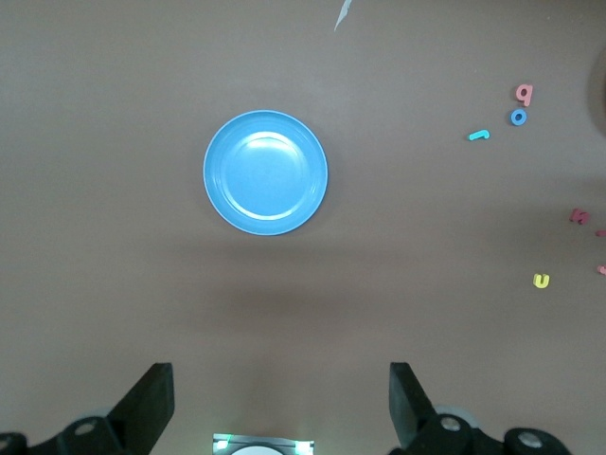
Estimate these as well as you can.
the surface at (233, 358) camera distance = 67 centimetres.
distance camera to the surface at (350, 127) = 60 centimetres.
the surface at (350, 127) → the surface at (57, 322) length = 62 centimetres.
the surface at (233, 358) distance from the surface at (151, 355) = 15 centimetres.
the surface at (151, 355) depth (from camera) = 67 centimetres.
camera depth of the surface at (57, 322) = 65 centimetres.
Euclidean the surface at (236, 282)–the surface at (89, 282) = 26 centimetres.
